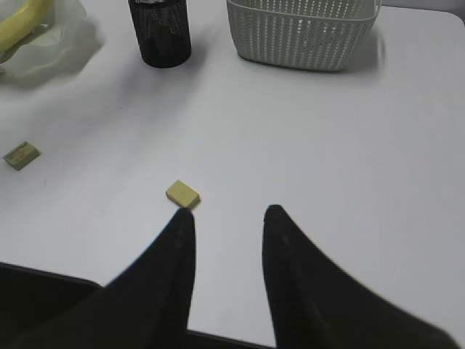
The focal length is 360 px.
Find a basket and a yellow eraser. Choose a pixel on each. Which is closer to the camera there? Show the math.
Basket: pixel (301, 34), depth ≈ 47.1 cm
Yellow eraser: pixel (179, 193), depth ≈ 38.3 cm
Depths: 38.3 < 47.1
Closer to the camera: yellow eraser
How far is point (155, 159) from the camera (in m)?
0.425
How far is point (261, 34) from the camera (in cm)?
48.9
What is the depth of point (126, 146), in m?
0.438
